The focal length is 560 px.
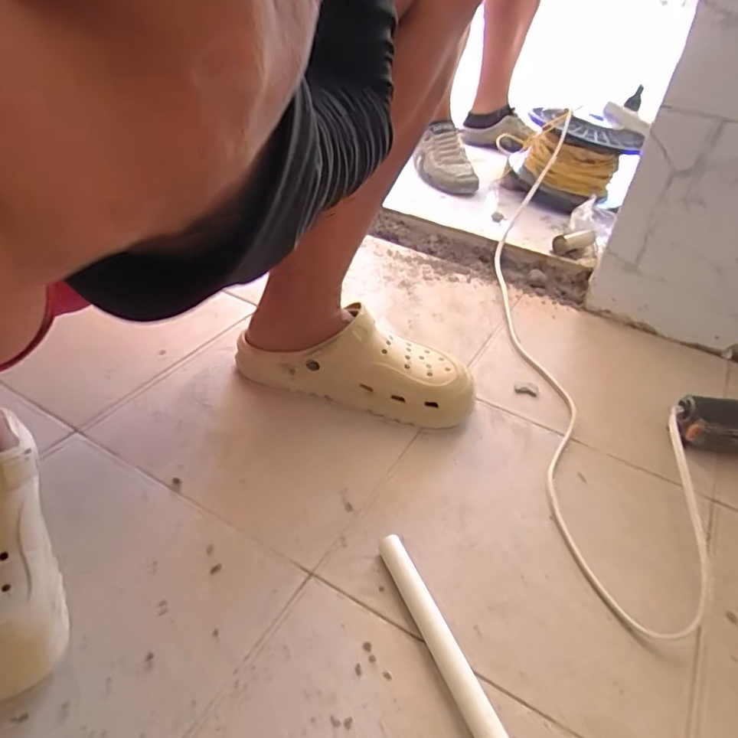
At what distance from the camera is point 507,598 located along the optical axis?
473mm

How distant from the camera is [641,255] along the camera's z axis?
76.2cm

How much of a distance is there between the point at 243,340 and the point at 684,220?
0.569m

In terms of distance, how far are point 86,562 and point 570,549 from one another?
0.420 m

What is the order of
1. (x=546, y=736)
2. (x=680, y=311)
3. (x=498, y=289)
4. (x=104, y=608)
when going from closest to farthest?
(x=546, y=736)
(x=104, y=608)
(x=680, y=311)
(x=498, y=289)

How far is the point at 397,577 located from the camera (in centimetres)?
46.3

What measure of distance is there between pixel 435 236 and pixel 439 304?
21.2 cm

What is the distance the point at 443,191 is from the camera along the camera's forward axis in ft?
3.550

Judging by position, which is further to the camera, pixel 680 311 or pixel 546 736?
pixel 680 311

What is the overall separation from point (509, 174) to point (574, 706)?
0.940m

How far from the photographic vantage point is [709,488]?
0.582 metres

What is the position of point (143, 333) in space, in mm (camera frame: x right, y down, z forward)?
(-281, -44, 697)

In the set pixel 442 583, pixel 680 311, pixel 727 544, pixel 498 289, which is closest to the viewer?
pixel 442 583

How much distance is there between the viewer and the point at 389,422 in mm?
626

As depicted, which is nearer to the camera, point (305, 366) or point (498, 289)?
point (305, 366)

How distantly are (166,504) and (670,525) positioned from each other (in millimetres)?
467

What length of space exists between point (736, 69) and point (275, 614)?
0.729 metres

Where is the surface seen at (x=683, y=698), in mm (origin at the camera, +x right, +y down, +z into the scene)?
(234, 245, 416)

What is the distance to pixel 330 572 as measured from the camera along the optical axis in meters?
0.479

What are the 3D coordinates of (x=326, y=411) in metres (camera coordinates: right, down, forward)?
(-0.048, 0.048, 0.629)

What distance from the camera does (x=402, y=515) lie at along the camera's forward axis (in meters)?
0.534

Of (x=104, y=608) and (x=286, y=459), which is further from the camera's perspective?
(x=286, y=459)

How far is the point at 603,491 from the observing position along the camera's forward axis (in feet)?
1.857
